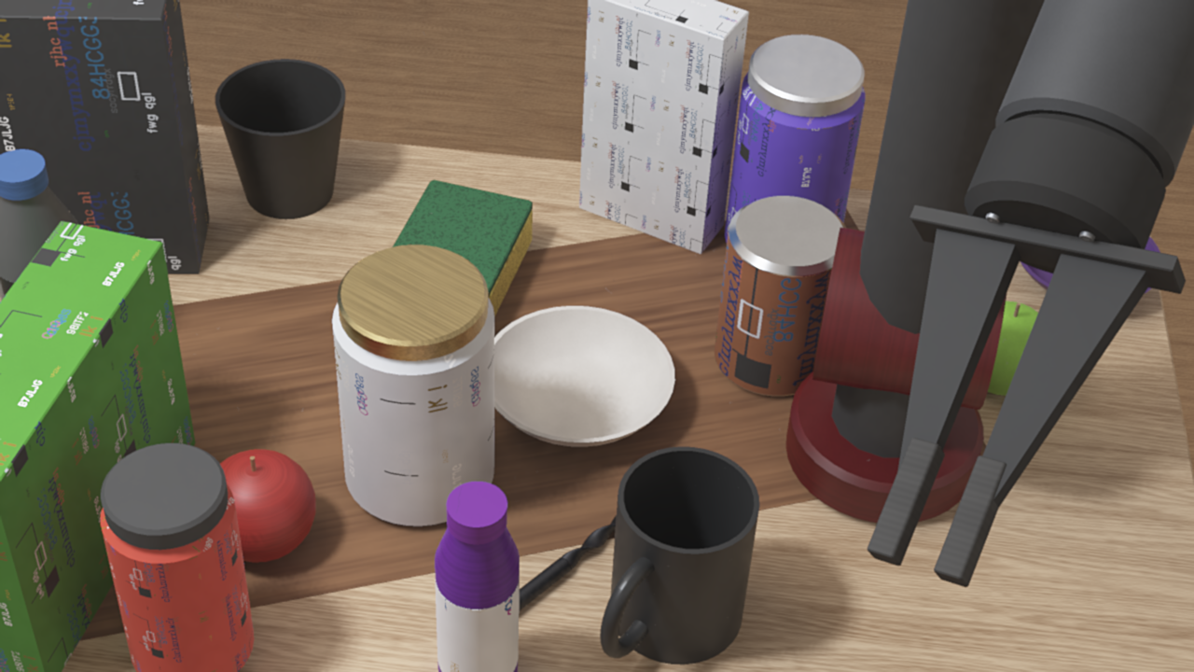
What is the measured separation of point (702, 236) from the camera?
1.240m

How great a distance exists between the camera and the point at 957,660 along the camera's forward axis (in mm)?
1011

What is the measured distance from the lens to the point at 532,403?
1136 mm

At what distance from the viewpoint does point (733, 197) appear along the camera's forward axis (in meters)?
1.222

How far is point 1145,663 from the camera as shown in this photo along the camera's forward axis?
3.330 feet

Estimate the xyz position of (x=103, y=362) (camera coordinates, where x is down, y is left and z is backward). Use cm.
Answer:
(1.4, 25.8, -95.0)

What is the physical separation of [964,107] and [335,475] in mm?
445

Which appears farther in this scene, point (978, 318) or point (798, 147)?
point (798, 147)

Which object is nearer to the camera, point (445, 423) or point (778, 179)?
point (445, 423)

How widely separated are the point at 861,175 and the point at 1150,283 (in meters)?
2.117

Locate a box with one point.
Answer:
(661, 115)

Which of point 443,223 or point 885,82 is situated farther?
point 885,82

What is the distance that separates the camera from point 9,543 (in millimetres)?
888

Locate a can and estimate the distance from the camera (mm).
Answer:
(774,293), 1091 mm

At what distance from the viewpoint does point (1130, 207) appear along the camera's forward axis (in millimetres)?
607

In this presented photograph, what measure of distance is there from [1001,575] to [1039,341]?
475 millimetres

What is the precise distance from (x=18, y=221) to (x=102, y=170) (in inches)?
4.87

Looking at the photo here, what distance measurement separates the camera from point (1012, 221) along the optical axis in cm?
62.8

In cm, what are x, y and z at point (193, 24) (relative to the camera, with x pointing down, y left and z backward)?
(-50.0, 64.9, -292.1)
